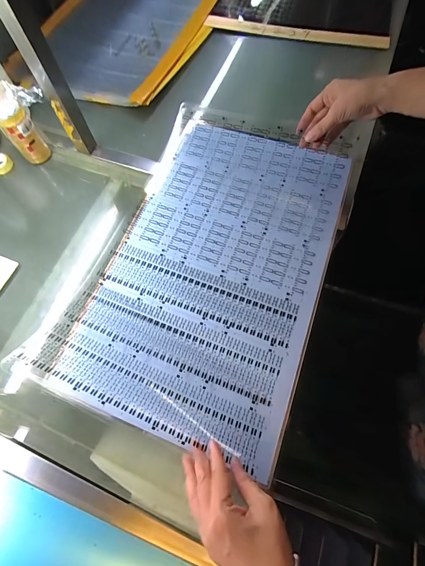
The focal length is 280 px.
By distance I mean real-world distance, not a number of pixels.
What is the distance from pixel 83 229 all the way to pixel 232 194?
0.897ft

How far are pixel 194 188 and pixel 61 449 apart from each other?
45.2 centimetres

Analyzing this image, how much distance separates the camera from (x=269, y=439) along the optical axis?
34.4 centimetres

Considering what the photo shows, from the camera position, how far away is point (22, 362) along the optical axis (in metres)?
0.325

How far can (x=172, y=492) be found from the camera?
0.331 meters

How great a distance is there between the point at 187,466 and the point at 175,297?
8.73 inches

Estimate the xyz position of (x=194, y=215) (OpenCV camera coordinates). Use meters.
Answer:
(-0.032, -0.116, 0.481)

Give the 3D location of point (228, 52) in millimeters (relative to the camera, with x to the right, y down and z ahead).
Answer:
(42, -612, 753)

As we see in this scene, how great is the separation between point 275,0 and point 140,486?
1495 millimetres

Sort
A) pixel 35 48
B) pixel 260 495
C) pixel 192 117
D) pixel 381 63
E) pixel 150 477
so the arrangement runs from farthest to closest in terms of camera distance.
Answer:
pixel 381 63
pixel 192 117
pixel 35 48
pixel 150 477
pixel 260 495

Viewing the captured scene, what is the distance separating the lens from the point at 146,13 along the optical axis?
0.744m

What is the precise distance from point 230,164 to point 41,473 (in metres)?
0.551

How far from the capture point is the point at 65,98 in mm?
467

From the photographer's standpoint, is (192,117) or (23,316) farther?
(192,117)

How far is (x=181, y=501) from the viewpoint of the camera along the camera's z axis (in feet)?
1.071

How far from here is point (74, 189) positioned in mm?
527

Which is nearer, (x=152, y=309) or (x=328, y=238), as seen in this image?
(x=152, y=309)

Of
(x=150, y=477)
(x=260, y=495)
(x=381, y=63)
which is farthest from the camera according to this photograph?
(x=381, y=63)

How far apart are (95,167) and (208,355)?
419mm

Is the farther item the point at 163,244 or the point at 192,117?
the point at 192,117

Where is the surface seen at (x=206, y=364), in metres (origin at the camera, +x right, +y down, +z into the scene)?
(-0.009, 0.114, 0.383)

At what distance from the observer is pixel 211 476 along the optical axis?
279 millimetres

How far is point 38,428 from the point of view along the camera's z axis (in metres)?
0.360
